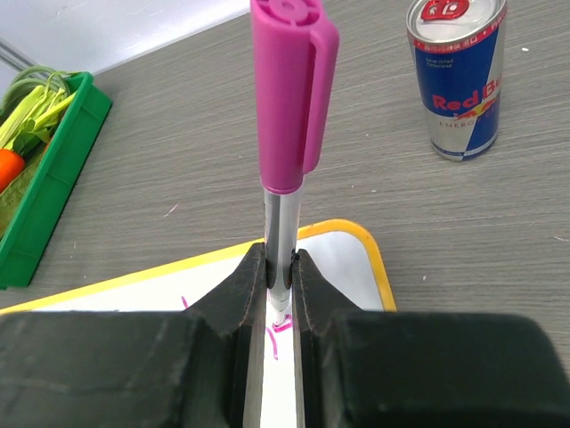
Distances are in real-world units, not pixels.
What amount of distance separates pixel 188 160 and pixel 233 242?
0.15 m

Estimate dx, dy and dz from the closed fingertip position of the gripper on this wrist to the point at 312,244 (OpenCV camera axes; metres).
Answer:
(0.016, -0.002, 0.029)

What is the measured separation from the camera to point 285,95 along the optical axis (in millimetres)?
62

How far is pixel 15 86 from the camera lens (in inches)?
23.13

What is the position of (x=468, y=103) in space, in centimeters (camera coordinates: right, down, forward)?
(12.1, -7.2, 22.9)

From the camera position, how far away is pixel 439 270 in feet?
0.89

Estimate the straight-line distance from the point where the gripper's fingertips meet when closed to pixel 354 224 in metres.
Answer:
0.04

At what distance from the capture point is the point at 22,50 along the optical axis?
71.5 centimetres

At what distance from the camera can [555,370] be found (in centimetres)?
3.2

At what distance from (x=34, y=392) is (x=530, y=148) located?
33.3cm

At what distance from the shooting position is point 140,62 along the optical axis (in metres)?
0.63

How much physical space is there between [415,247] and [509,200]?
0.260ft

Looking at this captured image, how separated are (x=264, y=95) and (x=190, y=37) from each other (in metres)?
0.60

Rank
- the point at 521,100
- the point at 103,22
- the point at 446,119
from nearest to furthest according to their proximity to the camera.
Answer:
1. the point at 446,119
2. the point at 521,100
3. the point at 103,22

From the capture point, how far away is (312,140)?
7.2 cm

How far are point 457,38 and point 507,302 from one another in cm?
17.8

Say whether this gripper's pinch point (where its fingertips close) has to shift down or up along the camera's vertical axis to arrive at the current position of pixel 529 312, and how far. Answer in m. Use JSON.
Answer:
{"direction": "down", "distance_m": 0.049}

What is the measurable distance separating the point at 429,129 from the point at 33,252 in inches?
22.21

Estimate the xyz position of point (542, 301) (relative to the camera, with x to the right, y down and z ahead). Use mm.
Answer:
(174, 60, 234)

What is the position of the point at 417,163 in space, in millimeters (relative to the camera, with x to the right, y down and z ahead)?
(118, -45, 313)

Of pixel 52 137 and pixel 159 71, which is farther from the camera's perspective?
pixel 159 71

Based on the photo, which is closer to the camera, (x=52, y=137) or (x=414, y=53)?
(x=414, y=53)

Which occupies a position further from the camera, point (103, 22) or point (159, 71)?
point (103, 22)

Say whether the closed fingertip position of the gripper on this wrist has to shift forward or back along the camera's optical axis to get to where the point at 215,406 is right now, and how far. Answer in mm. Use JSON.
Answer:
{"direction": "back", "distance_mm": 96}

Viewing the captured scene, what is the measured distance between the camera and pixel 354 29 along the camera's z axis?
1.347ft

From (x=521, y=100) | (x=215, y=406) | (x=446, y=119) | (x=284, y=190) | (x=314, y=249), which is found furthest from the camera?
(x=521, y=100)

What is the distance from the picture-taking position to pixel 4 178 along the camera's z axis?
51.4 centimetres
